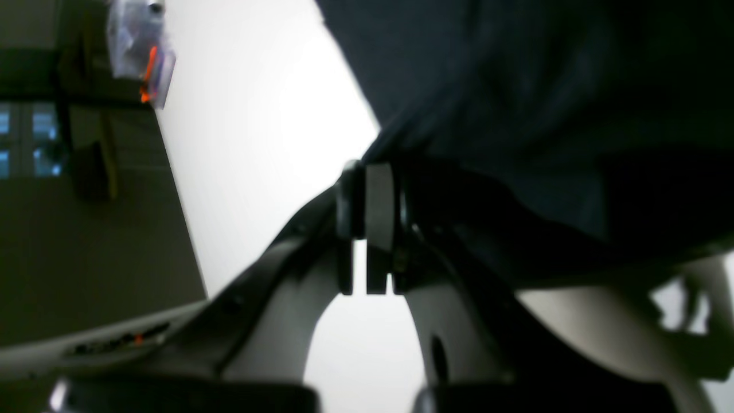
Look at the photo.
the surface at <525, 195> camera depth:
0.135 metres.
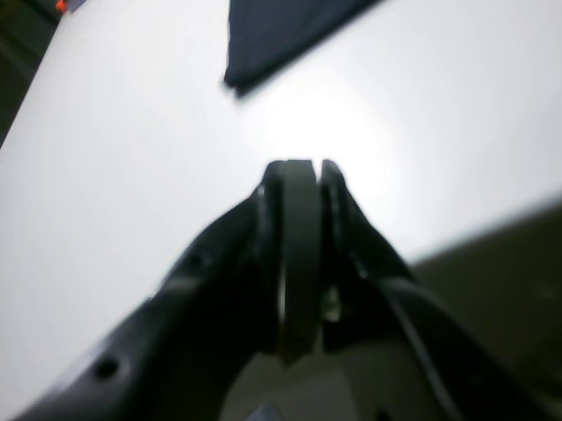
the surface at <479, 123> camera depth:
0.185 metres.
